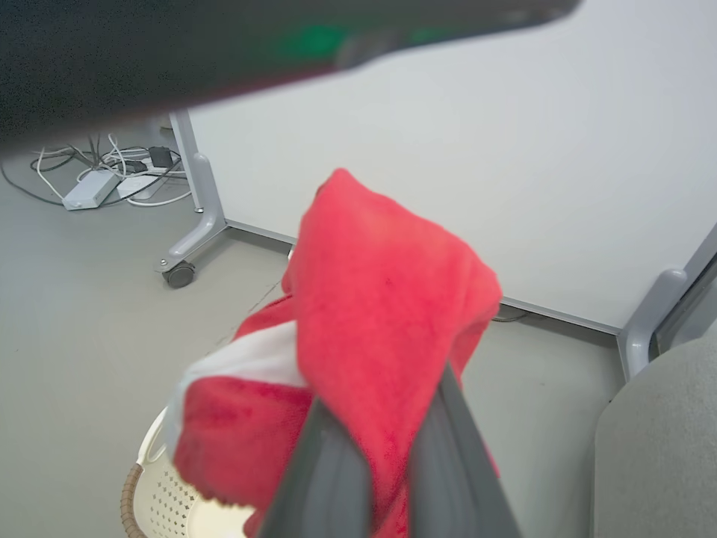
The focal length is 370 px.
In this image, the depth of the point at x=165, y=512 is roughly 438 millimeters.
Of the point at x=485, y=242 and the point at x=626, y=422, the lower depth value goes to the point at x=626, y=422.
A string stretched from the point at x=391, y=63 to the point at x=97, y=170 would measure 1109 millimeters.
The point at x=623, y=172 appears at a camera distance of 494 millimeters.
